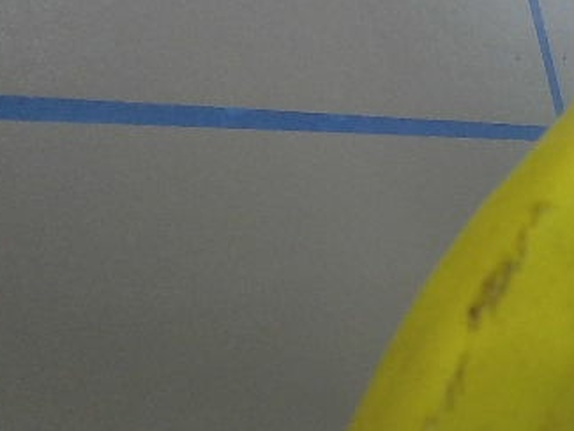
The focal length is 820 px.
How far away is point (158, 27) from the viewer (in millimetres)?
369

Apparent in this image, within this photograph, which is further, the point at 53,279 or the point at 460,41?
the point at 460,41

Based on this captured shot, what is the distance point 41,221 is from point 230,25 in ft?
0.452

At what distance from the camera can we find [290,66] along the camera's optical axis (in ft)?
1.351

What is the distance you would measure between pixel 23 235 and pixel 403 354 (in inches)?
8.64

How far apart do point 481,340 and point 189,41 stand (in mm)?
288

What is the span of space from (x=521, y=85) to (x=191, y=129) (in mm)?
260

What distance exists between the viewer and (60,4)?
343 mm

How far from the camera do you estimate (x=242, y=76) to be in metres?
0.391

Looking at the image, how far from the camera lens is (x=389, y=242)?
424mm

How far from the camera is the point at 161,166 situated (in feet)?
1.161

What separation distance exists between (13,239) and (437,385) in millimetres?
229

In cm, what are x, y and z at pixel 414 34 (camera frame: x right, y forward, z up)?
(7.5, 47.6, 10.7)

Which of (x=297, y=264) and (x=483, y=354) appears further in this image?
(x=297, y=264)

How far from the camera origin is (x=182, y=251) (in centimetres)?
35.0

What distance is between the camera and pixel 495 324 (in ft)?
0.388

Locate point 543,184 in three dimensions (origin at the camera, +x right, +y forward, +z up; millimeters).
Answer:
(42, 132, 5)

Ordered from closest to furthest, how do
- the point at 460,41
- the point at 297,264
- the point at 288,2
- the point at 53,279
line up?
the point at 53,279 → the point at 297,264 → the point at 288,2 → the point at 460,41

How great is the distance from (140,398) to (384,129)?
198 millimetres

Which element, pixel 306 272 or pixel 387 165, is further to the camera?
pixel 387 165

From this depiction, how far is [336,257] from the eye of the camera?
0.400m

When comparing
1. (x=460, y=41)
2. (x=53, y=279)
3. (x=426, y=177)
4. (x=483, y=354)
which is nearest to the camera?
(x=483, y=354)

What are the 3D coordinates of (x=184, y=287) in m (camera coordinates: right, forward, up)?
(-0.042, 0.347, -0.030)
